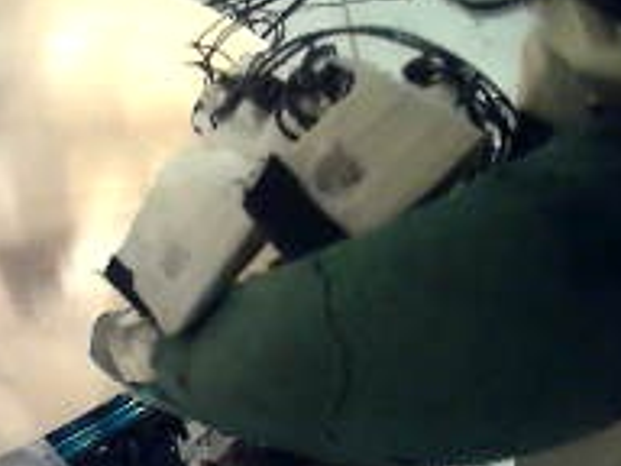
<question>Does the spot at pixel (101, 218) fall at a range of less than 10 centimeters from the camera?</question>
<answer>no</answer>
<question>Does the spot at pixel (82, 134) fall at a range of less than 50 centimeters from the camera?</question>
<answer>yes</answer>
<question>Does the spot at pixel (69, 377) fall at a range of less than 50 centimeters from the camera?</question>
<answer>yes</answer>
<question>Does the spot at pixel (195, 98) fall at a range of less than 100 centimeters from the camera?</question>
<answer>yes</answer>
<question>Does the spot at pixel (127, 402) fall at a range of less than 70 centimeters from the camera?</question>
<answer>yes</answer>
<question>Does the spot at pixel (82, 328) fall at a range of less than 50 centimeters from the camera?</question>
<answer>yes</answer>
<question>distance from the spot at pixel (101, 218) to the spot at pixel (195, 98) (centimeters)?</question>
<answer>I'd say 30.7 centimeters.</answer>
